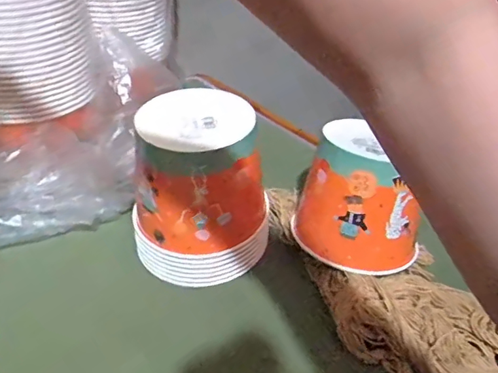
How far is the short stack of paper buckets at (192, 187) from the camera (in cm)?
58.1
